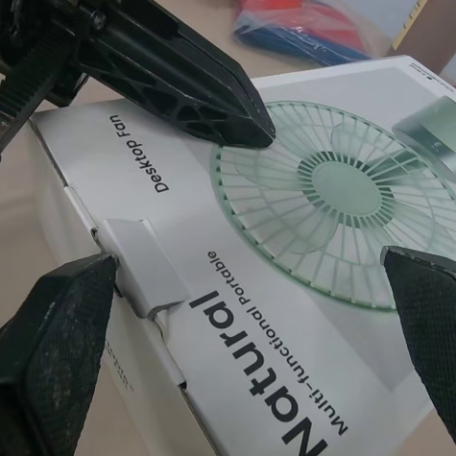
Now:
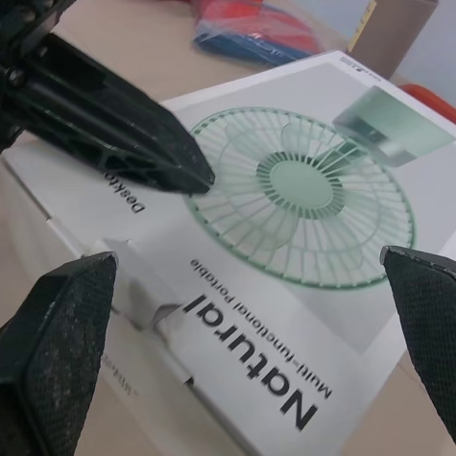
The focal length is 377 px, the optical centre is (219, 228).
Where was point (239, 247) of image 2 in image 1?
[265, 245]
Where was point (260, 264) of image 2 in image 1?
[286, 267]
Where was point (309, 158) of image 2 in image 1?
[359, 162]
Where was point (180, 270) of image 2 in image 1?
[196, 260]
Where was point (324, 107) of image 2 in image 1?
[384, 111]
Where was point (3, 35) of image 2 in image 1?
out of view
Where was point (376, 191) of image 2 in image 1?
[433, 207]
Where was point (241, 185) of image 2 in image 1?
[278, 180]
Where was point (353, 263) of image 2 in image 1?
hidden
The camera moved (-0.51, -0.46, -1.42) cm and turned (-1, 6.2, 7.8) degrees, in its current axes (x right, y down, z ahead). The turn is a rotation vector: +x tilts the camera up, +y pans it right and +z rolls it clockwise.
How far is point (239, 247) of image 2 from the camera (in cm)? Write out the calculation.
Match in image 1: (265, 245)
Lens distortion: small
Without the rotation = (265, 245) rotated by (1, -6.2, -7.8) degrees = (226, 235)
Parallax in x = 226 - 239 = -13 px
Pixels from centre = 226 - 219 = 7 px
Depth = (focal length × move right - pixels from centre × move ahead) / parallax = (377 × (-0.51) - 7 × (-1.42)) / (-13) = (-192.27 - (-9.94)) / (-13) = -182.33 / (-13) = 14.0 cm
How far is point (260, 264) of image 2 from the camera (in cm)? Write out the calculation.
Match in image 1: (286, 267)
Lens distortion: small
Without the rotation = (286, 267) rotated by (1, -6.2, -7.8) degrees = (249, 253)
Parallax in x = 249 - 260 = -11 px
Pixels from centre = 249 - 219 = 30 px
Depth = (focal length × move right - pixels from centre × move ahead) / parallax = (377 × (-0.51) - 30 × (-1.42)) / (-11) = (-192.27 - (-42.6)) / (-11) = -149.67 / (-11) = 13.6 cm
